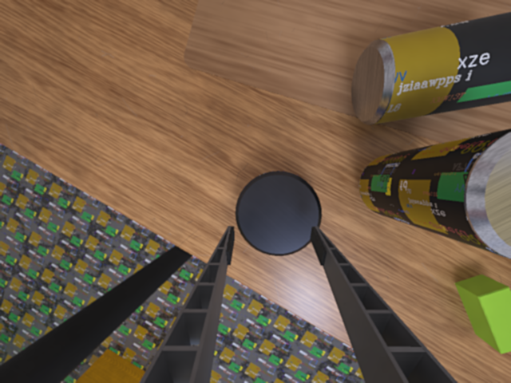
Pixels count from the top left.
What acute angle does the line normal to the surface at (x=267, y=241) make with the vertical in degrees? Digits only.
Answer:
0
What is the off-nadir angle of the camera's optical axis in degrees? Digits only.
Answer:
6
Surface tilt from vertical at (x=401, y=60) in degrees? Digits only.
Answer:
87
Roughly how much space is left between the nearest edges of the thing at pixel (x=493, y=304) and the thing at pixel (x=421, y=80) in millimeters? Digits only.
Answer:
169
